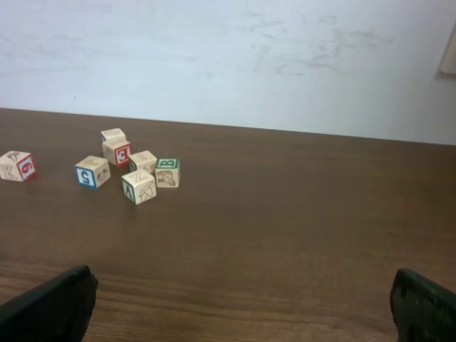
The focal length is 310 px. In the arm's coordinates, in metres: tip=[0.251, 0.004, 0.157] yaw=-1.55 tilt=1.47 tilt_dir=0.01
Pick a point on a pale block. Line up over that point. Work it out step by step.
Pale block: at (137, 180)
Where the gripper would land: below the image
Gap right in the image ≈ -0.123 m
Gap up in the image ≈ 0.259 m
Image right, in the arm's axes = (cos(yaw), sin(yaw)) = (cos(-1.55), sin(-1.55)) = (0.021, -1.000)
Image up, in the arm's axes = (-sin(yaw), cos(yaw)) = (1.000, 0.021)
Move = gap right · image right + gap up · image up = -0.123 · (0.021, -1.000) + 0.259 · (1.000, 0.021) = (0.256, 0.128) m
Target = tip + move = (0.251, 0.004) + (0.256, 0.128) = (0.507, 0.132) m
Distance to move = √(0.256² + 0.128²) = 0.286 m
Lined up to begin with (within 0.02 m)? 0.286 ≥ 0.02, so no
